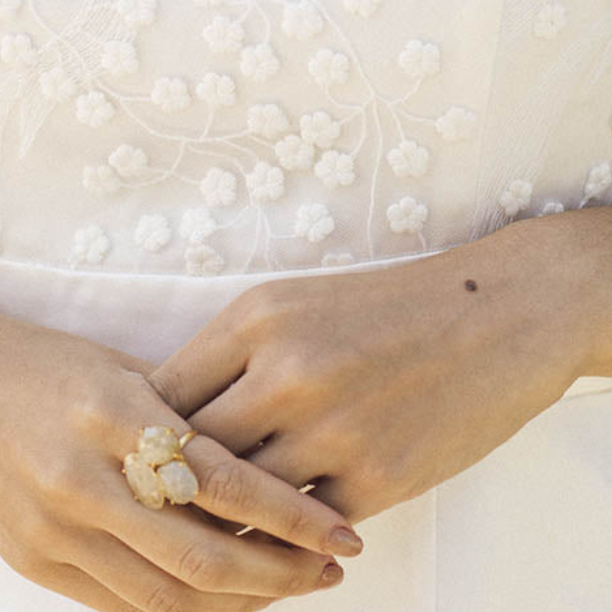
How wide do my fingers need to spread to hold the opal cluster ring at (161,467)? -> approx. 27 millimetres
